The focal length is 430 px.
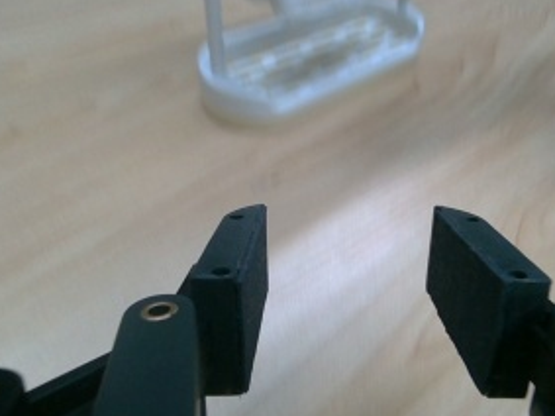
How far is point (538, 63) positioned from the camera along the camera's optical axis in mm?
306

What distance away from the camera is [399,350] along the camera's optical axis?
16.1cm

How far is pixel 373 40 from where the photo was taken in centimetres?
29.8

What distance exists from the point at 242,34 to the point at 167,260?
16.0 cm

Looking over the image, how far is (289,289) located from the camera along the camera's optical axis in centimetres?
17.9

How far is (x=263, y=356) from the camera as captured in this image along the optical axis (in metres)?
0.160

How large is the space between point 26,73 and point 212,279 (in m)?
0.274

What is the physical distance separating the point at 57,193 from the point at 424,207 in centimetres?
18.0

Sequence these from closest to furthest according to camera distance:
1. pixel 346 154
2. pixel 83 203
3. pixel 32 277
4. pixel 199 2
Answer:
pixel 32 277 < pixel 83 203 < pixel 346 154 < pixel 199 2

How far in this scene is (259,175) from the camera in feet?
0.735

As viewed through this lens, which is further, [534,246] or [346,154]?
[346,154]

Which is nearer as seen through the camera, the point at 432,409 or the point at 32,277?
the point at 432,409

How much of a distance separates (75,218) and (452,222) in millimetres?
173

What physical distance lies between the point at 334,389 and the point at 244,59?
20.5 cm

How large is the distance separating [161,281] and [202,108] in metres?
0.120

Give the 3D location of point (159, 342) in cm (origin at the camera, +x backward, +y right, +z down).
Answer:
(-6.1, -1.7, 1.9)

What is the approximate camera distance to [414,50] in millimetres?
288

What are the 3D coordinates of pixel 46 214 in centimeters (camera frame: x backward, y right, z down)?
(-20.5, -10.7, 0.3)

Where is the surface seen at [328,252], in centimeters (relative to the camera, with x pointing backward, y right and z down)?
(-19.2, 2.3, 2.0)

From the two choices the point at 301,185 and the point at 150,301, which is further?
the point at 301,185

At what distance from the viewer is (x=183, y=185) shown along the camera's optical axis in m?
0.218

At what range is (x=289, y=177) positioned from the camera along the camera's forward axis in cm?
22.3

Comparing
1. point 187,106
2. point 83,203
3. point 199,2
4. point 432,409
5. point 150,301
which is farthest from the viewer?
point 199,2
